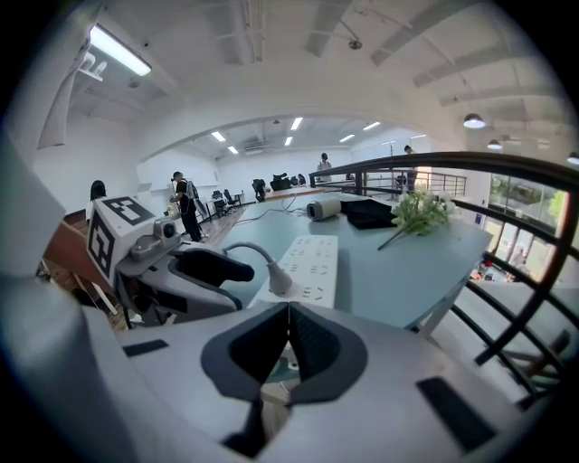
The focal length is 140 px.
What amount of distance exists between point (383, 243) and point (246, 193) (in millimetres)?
6586

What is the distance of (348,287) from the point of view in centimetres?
17.8

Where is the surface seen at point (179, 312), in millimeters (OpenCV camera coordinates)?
(-88, 63, 80)

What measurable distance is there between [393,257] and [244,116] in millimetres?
2819

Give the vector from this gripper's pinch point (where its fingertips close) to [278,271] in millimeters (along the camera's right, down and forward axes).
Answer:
(-8, -11, 36)

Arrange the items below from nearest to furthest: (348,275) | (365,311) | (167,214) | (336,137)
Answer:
(365,311)
(348,275)
(167,214)
(336,137)

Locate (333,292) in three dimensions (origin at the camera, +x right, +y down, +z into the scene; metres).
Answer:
(0.045, 0.065, 0.139)

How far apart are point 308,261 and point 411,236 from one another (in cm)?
27.8

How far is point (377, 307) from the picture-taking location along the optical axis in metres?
0.136

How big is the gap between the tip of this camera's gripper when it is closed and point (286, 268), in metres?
0.086

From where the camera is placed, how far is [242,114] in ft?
6.029

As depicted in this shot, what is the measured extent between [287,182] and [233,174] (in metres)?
3.823

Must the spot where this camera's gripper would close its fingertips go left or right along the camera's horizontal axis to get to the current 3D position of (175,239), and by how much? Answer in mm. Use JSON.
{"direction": "left", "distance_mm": 141}

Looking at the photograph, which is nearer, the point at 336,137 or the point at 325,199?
the point at 325,199

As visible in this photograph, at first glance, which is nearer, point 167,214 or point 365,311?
point 365,311

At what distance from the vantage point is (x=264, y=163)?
19.016 ft

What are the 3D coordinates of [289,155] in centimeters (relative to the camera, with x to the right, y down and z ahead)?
(-8.5, -353.4, 577.0)

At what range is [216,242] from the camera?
257.6 centimetres

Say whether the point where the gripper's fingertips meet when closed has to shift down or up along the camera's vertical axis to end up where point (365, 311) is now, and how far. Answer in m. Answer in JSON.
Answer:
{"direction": "down", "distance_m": 0.039}

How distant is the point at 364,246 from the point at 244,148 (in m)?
6.842

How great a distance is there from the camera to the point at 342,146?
18.583ft

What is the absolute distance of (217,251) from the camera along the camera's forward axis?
0.181 m

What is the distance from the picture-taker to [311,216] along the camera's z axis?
47.5 cm

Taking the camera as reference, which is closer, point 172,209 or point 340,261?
point 340,261

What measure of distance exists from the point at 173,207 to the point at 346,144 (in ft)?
23.908

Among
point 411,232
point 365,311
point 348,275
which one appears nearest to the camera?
point 365,311

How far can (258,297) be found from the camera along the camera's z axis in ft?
0.479
